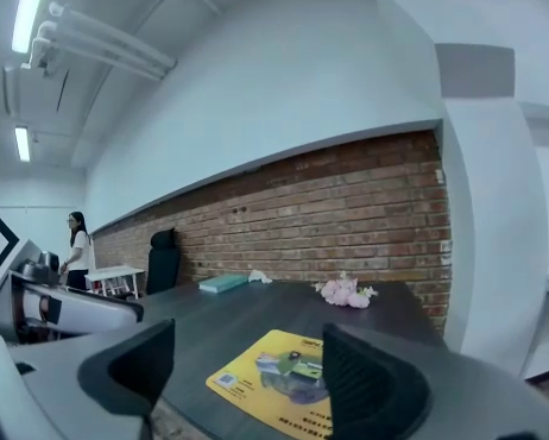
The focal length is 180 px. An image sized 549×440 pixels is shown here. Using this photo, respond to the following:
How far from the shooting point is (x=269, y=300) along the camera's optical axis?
69.5 centimetres

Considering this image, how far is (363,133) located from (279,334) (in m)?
0.831

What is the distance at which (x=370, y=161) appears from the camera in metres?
0.810

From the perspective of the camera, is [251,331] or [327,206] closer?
[251,331]

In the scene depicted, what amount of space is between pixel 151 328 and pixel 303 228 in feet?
2.951

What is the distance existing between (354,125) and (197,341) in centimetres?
97.4

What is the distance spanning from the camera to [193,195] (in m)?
1.280

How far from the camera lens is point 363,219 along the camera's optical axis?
2.688 feet

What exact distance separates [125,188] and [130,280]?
104.1cm

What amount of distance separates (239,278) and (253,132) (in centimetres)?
81.4

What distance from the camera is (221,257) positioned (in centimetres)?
114.9

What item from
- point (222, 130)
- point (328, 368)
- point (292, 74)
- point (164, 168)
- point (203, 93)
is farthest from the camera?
point (164, 168)

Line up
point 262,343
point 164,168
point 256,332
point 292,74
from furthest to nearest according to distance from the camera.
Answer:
point 164,168
point 292,74
point 256,332
point 262,343

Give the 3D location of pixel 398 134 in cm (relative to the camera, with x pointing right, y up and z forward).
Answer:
(59.6, 40.4, 75.3)

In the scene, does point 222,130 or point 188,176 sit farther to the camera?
point 188,176

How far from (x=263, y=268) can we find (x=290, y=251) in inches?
7.75

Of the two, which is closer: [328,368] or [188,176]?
[328,368]

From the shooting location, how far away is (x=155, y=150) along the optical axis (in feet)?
4.355

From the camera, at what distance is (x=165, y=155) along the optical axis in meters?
1.250

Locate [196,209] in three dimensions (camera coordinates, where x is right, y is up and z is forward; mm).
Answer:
(-580, 82, 1261)

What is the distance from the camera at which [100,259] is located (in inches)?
96.57

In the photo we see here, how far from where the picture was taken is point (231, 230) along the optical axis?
3.680 feet

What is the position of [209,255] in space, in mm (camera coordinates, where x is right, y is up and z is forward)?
(-456, -248, 1194)
